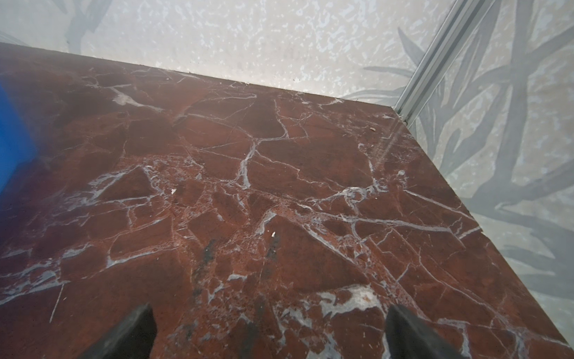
Estimate, in the real 3D scene, the distance from the surface at (142, 57) to the surface at (163, 349). Tell me briefly.
Answer:
It comes to 0.42 m.
How much distance separates the camera from the surface at (191, 120)? Tell me briefly.
Answer:
About 0.29 m from the camera.
distance camera the surface at (263, 216)
Tell me briefly.
Answer:
Somewhere near 0.22 m.
Depth of the surface at (258, 246) from the viewer? Tell me briefly.
Answer:
0.20 m, roughly.
what is distance between the surface at (196, 88) and the surface at (206, 286)
Tell me briefly.
Answer:
That's roughly 0.28 m.
Please identify which of the surface at (206, 286) and the surface at (142, 57) is nearest the camera. Tell me briefly.
Answer:
The surface at (206, 286) is closer.
how far away is the surface at (196, 88) from the camera in this shot
Tell me briefly.
Answer:
I'd say 0.35 m.
how far away is the surface at (163, 349) from the camera in this shot
Tell me briefly.
Answer:
About 0.14 m from the camera.
